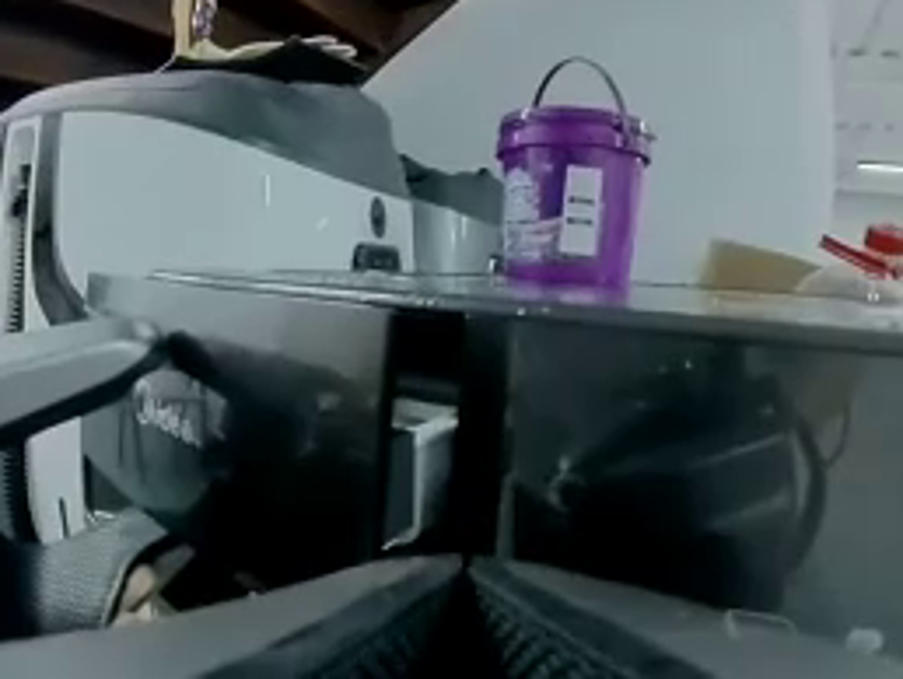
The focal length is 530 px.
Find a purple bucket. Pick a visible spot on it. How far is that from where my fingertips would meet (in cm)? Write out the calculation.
Where the fingertips would meet: pixel (439, 548), depth ≈ 10.7 cm
Purple bucket: pixel (575, 162), depth ≈ 48.9 cm
Ahead = object depth - fingertip depth = 48.9 - 10.7 = 38.2 cm
Right of the fingertips ≈ 10.6 cm
Down from the fingertips ≈ -18.4 cm
Distance = sqrt(ahead^2 + right^2 + down^2) = sqrt(38.2^2 + 10.6^2 + (-18.4)^2) = 43.7 cm
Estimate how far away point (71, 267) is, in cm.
47.3
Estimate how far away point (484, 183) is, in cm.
128.9
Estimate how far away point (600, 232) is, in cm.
50.0
